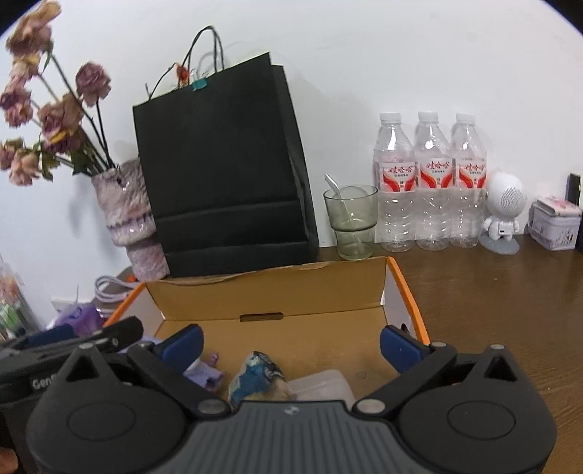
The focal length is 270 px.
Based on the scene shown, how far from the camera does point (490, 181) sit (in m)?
0.350

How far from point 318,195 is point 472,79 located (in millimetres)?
361

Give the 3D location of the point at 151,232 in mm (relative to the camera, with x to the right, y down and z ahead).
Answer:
(-261, -58, 454)

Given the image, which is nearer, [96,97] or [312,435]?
[312,435]

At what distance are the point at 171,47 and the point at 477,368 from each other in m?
0.600

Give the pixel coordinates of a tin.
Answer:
(555, 226)

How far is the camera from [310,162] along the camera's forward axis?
0.443 m

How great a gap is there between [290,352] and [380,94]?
40.3 centimetres

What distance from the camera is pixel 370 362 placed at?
25.8 cm

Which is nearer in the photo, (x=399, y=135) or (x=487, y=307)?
(x=487, y=307)

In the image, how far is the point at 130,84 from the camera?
39.8cm

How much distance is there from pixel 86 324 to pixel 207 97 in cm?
37.1

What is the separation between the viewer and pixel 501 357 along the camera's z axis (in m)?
0.068

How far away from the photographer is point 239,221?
394mm

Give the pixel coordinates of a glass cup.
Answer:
[351, 221]

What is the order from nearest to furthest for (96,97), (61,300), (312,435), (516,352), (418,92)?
1. (312,435)
2. (516,352)
3. (96,97)
4. (418,92)
5. (61,300)

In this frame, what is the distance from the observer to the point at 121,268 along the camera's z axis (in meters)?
0.665

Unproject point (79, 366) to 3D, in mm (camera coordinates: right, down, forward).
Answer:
(-70, 34, 64)

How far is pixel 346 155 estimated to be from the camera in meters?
0.427
